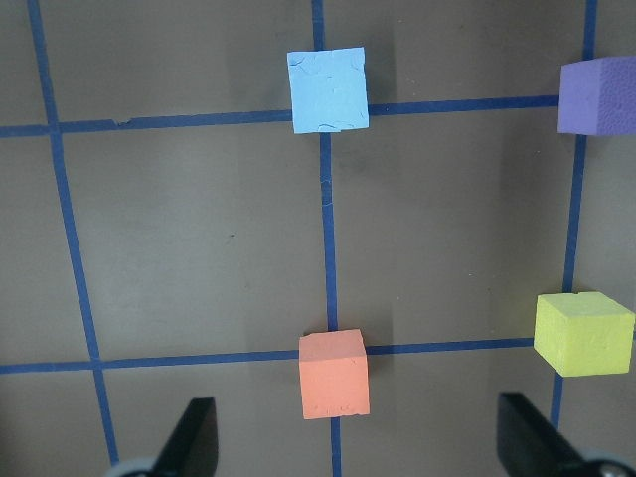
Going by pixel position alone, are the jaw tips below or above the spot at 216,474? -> above
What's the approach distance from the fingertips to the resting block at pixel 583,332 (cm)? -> 24.6
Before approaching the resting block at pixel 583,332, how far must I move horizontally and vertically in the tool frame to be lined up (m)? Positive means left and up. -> -0.220, -0.050
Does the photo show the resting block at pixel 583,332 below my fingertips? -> no
